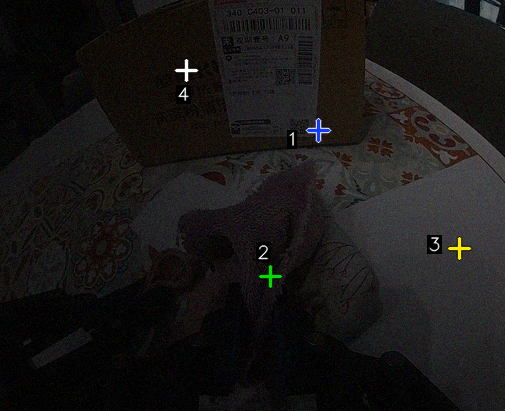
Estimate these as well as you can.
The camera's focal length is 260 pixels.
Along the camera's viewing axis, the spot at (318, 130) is 20.8cm out.
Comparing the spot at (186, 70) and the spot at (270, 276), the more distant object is the spot at (186, 70).
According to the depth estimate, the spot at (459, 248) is 13.5cm from the camera.
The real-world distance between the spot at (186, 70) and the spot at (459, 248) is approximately 23.7cm.
